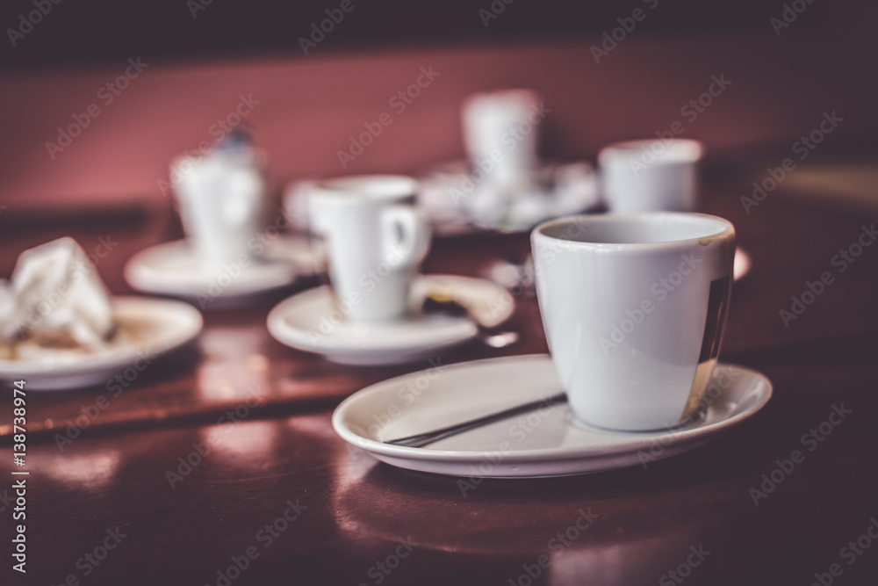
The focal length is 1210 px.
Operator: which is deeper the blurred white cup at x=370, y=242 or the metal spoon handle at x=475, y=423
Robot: blurred white cup
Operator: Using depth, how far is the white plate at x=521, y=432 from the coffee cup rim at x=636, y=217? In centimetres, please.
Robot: 9.0
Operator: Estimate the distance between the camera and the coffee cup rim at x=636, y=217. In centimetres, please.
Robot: 44.2
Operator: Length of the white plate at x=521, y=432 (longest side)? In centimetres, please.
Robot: 15.2
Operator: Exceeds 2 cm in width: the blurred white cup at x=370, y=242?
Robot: yes
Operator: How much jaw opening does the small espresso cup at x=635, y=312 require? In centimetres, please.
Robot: 6.3
